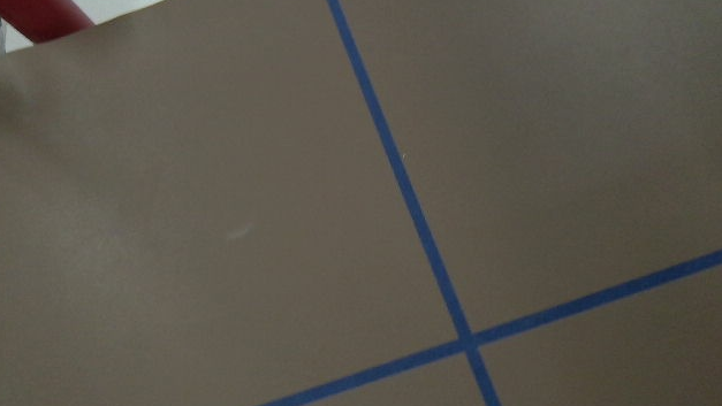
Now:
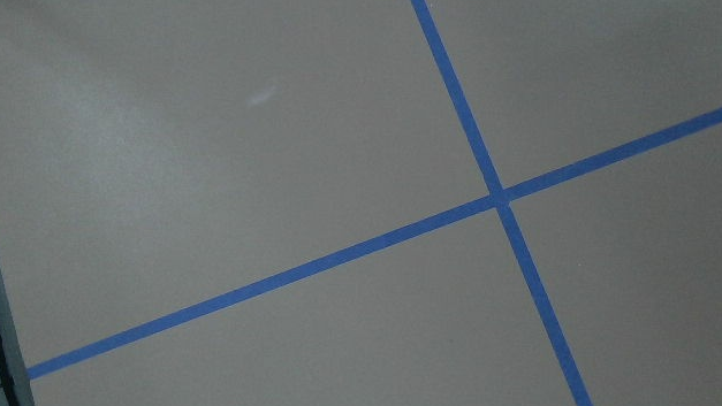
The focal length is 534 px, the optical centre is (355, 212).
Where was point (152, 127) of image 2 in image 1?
[131, 256]
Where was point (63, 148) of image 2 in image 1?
[41, 273]
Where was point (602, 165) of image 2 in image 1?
[568, 312]
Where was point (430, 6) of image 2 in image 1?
[403, 152]
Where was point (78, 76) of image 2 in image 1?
[64, 203]
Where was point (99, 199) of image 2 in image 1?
[70, 327]
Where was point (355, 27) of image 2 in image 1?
[332, 168]
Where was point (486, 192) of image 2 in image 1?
[455, 336]
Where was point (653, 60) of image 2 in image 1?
[613, 212]
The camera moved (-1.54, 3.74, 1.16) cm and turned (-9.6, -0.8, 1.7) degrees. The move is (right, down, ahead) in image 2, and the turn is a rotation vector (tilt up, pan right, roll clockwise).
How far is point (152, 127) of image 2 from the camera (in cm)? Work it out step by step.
Match in image 1: (131, 256)
Lens distortion: small
Corrected for the turn = (131, 256) rotated by (9.6, 0.8, -1.7) degrees = (140, 173)
Parallax in y = 173 - 127 = 46 px
Pixels from centre = 173 - 212 = -39 px
Depth = (focal length * move down - pixels from centre * move ahead) / parallax = (534 * 3.74 - (-39) * 1.16) / 46 = (1997.16 - (-45.24)) / 46 = 2042.4 / 46 = 44.4 cm
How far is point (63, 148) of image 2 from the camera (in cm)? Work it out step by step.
Match in image 1: (41, 273)
Lens distortion: small
Corrected for the turn = (41, 273) rotated by (9.6, 0.8, -1.7) degrees = (54, 192)
Parallax in y = 192 - 148 = 44 px
Pixels from centre = 192 - 212 = -20 px
Depth = (focal length * move down - pixels from centre * move ahead) / parallax = (534 * 3.74 - (-20) * 1.16) / 44 = (1997.16 - (-23.2)) / 44 = 2020.36 / 44 = 45.9 cm
